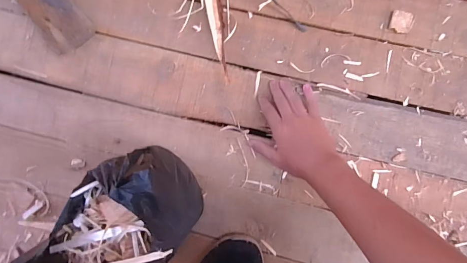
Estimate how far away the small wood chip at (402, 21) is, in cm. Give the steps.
Edge pixels: (389, 21), (413, 21)
True size: about 3.7 cm
Size in the image = 413 - 389 = 24 px
Focal length: about 320 px
Distance from the camera = focal length * true size / size in the image = 320 * 3.7 / 24 = 49.3 cm
